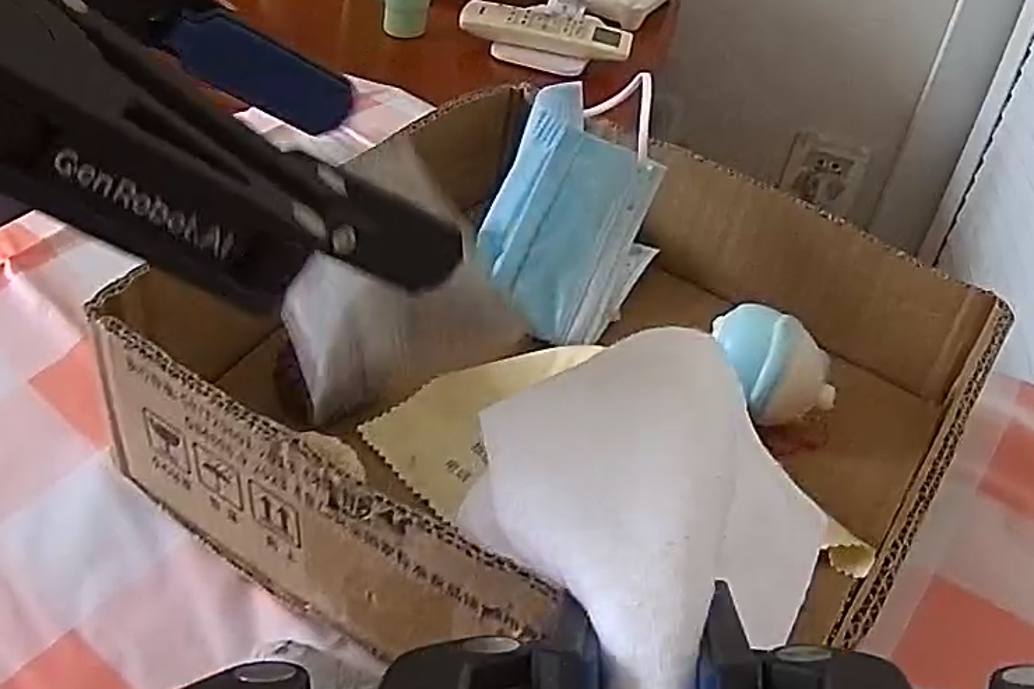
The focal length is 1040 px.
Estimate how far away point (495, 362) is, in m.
0.392
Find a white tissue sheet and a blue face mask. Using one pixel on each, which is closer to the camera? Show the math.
White tissue sheet: at (632, 485), depth ≈ 14.6 cm
Blue face mask: at (562, 252), depth ≈ 41.2 cm
Compare the depths: 14.6 < 41.2
Answer: white tissue sheet
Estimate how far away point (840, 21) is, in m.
1.008
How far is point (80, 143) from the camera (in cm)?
13.7
